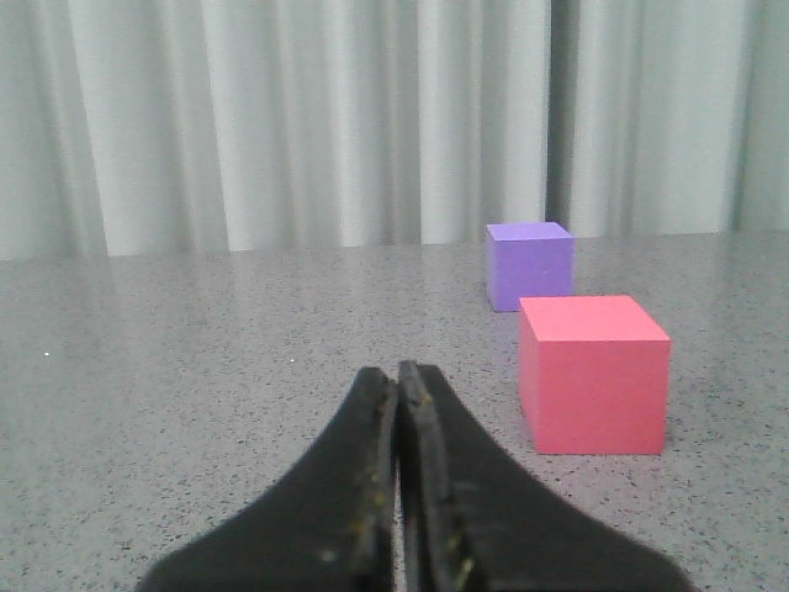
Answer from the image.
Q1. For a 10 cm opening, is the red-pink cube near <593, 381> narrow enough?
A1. Yes.

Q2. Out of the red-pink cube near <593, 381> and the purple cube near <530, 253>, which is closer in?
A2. The red-pink cube.

